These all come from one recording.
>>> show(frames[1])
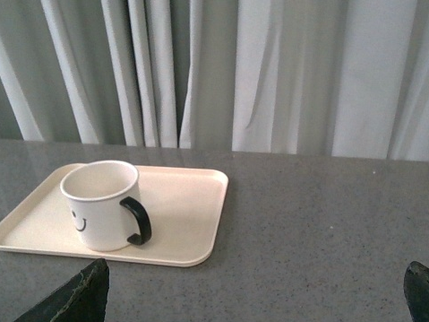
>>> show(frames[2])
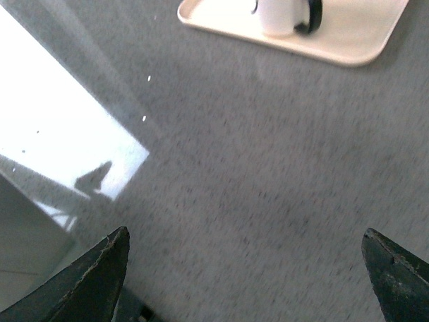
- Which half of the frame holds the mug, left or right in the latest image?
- Right
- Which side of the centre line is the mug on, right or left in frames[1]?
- Left
